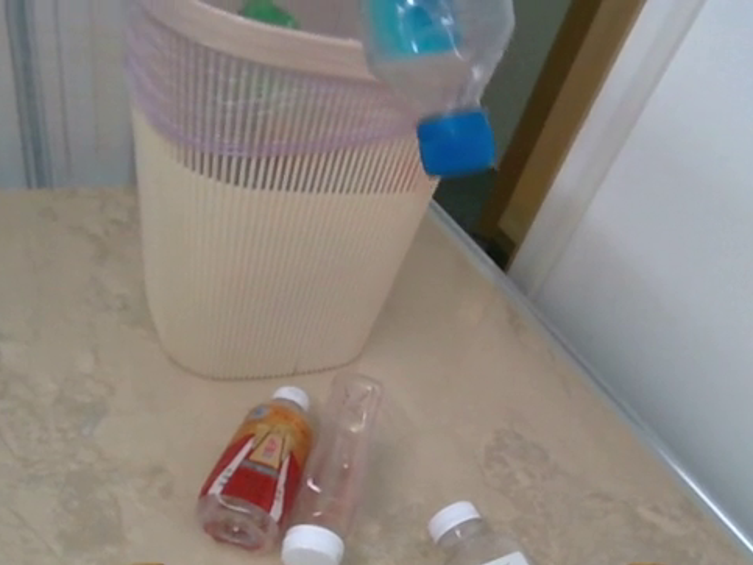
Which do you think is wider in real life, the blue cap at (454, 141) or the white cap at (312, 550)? The white cap.
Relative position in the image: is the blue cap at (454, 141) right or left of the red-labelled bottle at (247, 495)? Right.
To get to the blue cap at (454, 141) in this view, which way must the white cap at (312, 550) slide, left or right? Right.
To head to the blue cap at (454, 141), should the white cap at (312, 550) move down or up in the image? Up.
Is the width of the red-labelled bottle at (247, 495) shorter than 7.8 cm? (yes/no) Yes.
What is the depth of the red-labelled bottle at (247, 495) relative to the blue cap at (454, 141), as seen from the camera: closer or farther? Farther.
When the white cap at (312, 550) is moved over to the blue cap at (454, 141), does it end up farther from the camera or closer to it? Closer.
